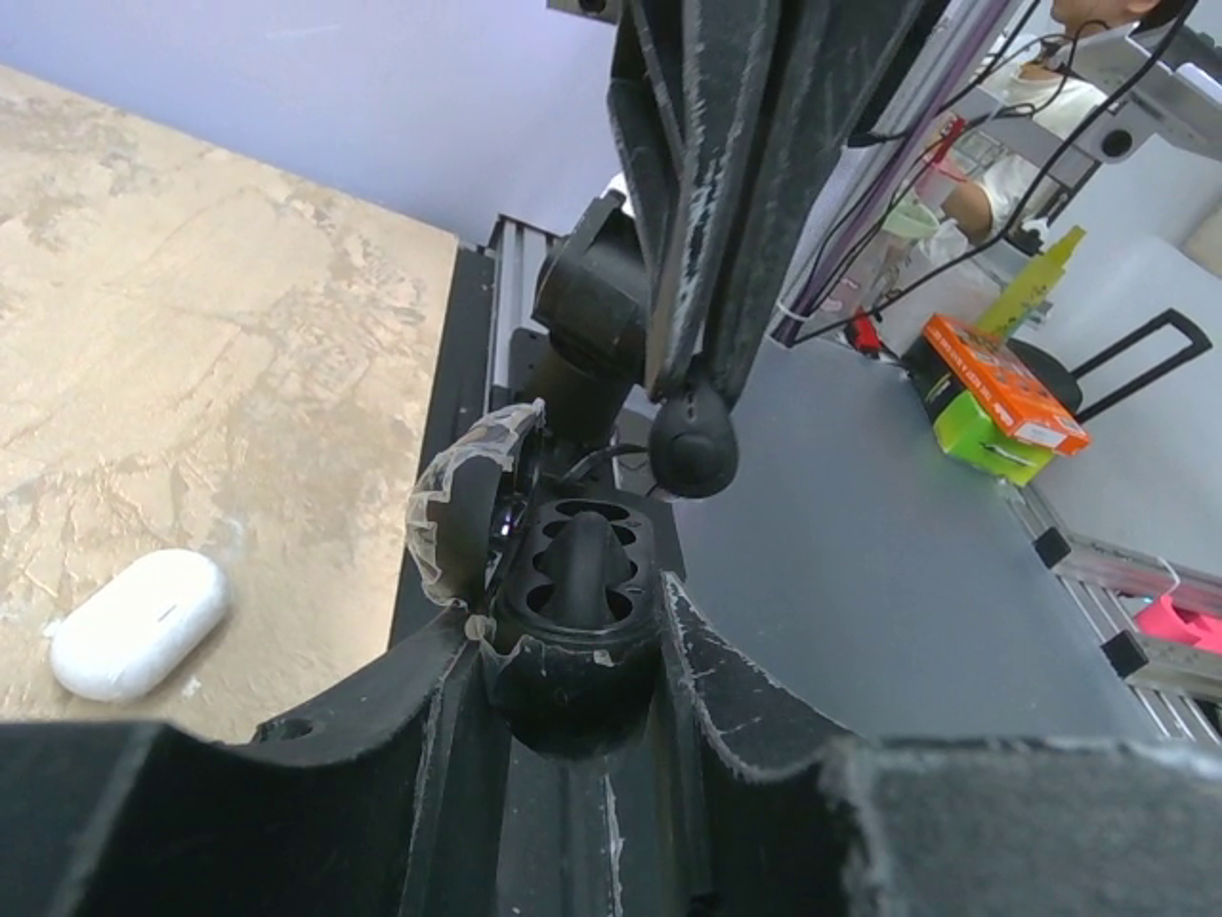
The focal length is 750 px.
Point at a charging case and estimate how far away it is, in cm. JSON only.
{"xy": [138, 621], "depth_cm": 27.0}
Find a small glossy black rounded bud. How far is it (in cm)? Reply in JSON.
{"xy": [692, 436], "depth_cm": 12.6}
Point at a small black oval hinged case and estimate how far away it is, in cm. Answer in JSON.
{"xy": [573, 564], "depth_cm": 11.4}
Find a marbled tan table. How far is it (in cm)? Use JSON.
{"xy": [191, 287], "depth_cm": 45.1}
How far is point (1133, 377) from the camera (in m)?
1.98
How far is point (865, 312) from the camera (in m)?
0.82
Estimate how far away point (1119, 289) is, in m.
2.43
